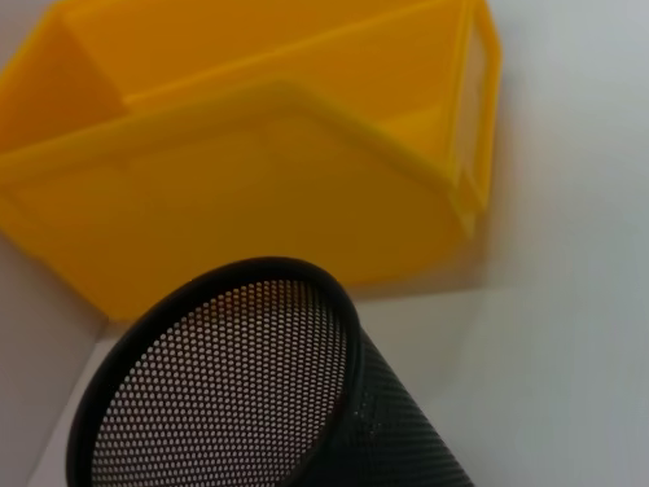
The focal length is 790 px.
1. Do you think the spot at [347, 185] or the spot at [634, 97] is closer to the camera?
the spot at [347, 185]
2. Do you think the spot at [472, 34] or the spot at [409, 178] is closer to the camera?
the spot at [409, 178]
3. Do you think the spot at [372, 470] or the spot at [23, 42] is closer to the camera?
the spot at [372, 470]
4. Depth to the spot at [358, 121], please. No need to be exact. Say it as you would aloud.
twenty-six centimetres
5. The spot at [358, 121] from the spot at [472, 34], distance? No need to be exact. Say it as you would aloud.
eleven centimetres
